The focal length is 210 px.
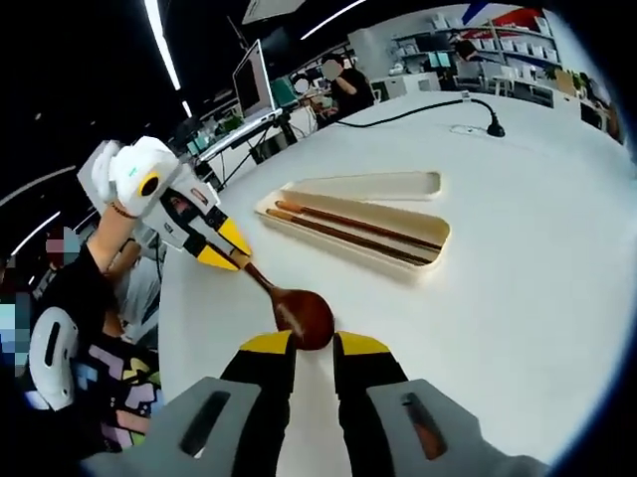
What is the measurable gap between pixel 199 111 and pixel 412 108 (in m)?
4.657

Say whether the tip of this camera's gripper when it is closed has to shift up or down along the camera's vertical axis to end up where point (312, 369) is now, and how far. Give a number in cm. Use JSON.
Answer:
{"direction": "down", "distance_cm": 2.9}

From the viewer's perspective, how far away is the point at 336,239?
0.562 feet

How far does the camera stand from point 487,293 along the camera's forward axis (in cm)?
10.1

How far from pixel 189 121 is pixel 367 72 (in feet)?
13.013

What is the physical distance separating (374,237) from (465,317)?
0.343ft

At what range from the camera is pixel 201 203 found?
0.680ft

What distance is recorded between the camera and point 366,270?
0.525 feet

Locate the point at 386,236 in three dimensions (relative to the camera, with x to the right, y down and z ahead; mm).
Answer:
(62, -1, 176)

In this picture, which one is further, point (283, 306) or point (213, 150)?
point (213, 150)

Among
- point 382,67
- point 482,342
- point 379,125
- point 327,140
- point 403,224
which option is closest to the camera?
point 482,342

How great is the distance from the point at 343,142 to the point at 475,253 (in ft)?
1.259

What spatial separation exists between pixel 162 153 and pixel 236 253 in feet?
0.476

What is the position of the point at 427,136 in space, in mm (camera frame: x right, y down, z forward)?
(200, -181, 307)

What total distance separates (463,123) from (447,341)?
42.8 cm

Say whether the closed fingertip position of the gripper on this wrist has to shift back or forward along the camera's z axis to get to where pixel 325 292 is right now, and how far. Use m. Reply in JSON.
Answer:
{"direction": "forward", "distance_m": 0.032}

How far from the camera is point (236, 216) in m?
0.352

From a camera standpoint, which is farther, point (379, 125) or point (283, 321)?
point (379, 125)

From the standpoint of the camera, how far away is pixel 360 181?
10.51 inches

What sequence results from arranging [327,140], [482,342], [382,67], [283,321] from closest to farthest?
[482,342] < [283,321] < [327,140] < [382,67]

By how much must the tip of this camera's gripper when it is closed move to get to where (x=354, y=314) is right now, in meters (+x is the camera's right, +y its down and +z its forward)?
(0.016, -0.002, 0.009)

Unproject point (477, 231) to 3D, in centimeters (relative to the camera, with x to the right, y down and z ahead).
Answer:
(13.5, -0.5, 13.8)

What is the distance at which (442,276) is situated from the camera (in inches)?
5.01

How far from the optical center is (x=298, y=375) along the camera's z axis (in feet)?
0.381

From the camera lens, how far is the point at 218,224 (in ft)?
0.702

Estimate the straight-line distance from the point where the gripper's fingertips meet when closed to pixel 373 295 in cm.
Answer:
3.6

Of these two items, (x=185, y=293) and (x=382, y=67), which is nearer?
(x=185, y=293)
